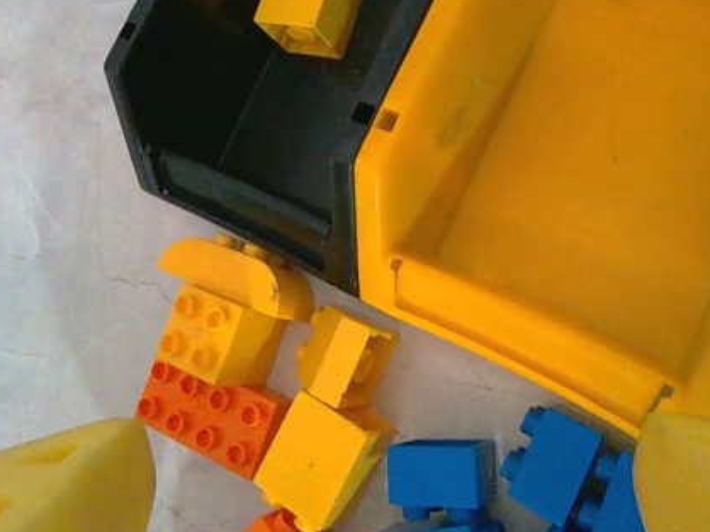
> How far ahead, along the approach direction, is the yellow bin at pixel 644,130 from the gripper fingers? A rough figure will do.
Around 17 cm forward.
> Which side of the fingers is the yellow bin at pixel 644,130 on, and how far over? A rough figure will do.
Roughly 10 cm to the right.
